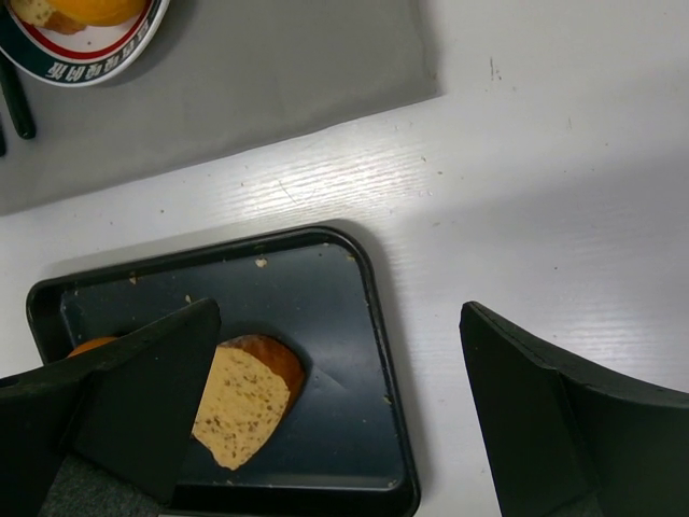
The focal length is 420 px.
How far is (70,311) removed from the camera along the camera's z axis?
15.93 inches

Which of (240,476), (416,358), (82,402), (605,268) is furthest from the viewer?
(240,476)

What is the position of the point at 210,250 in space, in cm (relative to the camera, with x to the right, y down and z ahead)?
(-10.9, -0.4, 31.9)

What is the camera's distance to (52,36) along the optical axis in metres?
0.324

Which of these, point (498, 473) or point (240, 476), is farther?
point (240, 476)

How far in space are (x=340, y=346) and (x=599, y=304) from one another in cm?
17.9

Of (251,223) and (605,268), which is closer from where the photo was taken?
(605,268)

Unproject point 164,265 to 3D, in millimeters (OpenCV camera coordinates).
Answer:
(-157, 8, 347)

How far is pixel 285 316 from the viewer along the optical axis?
33.2cm

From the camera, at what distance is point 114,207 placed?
361mm

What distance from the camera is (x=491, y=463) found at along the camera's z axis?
0.116 meters

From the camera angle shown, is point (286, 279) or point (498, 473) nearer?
point (498, 473)

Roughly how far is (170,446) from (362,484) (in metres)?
0.277

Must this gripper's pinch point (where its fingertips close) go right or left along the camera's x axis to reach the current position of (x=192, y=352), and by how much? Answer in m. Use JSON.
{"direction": "left", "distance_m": 0.042}

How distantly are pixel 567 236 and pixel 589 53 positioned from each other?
0.105m

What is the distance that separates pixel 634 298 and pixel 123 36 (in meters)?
0.390

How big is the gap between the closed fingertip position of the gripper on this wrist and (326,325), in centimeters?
17.8

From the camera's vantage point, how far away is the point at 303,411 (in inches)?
13.68

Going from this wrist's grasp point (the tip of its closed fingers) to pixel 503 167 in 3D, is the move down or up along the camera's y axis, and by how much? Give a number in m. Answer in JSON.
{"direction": "up", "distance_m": 0.074}

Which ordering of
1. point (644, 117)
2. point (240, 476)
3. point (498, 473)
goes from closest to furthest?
point (498, 473) → point (644, 117) → point (240, 476)

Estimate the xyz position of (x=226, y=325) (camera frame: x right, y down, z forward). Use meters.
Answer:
(-0.106, 0.058, 0.351)

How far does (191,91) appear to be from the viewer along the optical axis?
0.303 meters

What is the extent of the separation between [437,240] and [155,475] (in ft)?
0.717

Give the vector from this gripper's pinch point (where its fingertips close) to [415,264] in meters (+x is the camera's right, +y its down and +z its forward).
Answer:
(0.048, -0.013, 0.143)

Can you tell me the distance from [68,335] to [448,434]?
367 millimetres

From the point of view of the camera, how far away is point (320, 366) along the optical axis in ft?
1.091

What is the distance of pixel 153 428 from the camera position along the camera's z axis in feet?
0.336
